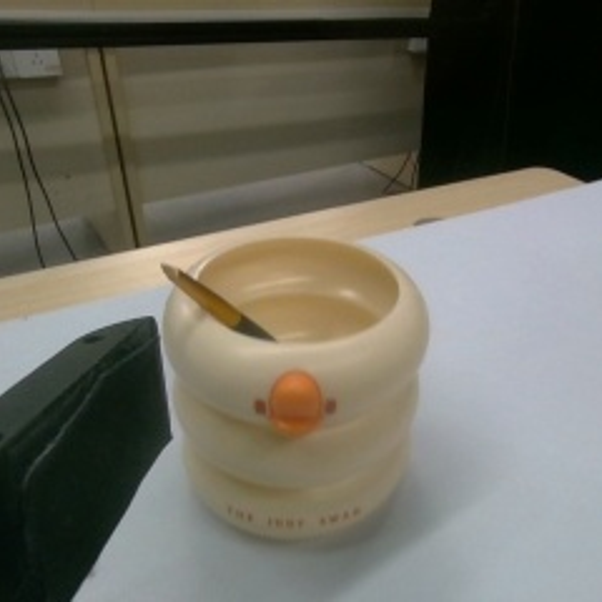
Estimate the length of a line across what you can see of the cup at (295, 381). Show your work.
Real size: about 12.4 cm
Endpoints: (295, 239), (295, 538)
Size in the image = 538 - 239 = 299 px
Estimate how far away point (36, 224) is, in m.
1.29
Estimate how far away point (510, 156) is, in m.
1.53
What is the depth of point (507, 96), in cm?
145.4
